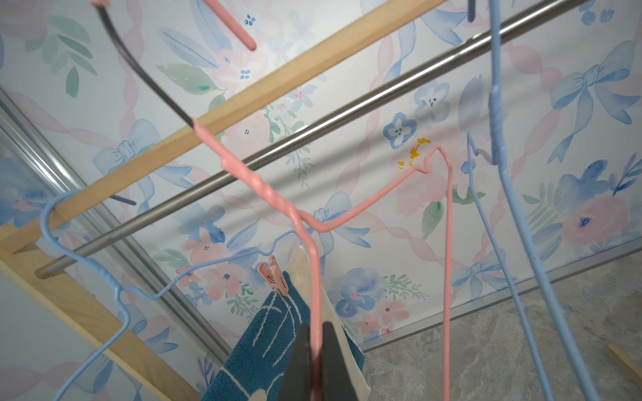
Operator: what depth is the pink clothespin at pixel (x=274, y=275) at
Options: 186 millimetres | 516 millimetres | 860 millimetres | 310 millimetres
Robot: 310 millimetres
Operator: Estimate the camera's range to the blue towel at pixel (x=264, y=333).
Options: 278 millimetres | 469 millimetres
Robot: 278 millimetres
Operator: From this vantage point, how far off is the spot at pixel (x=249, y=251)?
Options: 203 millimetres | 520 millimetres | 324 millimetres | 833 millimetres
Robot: 520 millimetres
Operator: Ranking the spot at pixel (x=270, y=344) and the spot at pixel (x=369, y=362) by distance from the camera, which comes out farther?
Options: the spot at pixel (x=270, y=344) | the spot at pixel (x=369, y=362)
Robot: the spot at pixel (x=369, y=362)
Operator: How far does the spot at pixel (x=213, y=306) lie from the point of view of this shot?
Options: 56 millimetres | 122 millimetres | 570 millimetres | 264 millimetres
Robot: 570 millimetres
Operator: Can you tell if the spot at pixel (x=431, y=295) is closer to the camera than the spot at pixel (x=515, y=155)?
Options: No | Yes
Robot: No
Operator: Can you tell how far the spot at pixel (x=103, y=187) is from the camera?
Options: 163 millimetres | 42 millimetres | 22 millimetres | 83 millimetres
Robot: 163 millimetres
